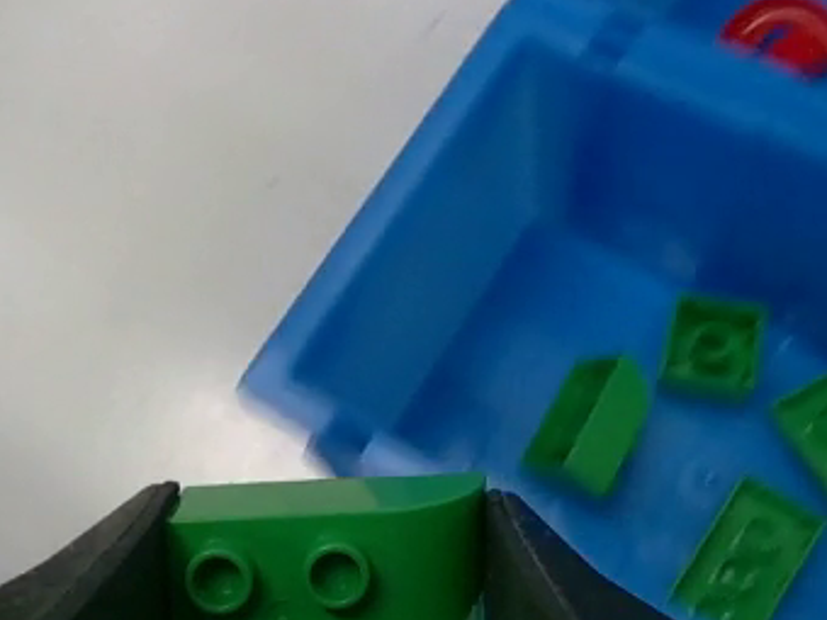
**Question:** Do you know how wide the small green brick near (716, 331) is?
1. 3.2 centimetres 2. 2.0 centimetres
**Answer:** 1

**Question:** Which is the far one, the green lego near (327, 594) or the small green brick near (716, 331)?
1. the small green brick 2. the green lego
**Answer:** 1

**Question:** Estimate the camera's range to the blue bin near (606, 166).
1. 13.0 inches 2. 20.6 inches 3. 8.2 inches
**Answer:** 1

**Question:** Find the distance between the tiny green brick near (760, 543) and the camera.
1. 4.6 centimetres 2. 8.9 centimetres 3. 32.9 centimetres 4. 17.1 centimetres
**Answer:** 3

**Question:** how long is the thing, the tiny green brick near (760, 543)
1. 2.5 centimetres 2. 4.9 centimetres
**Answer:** 2

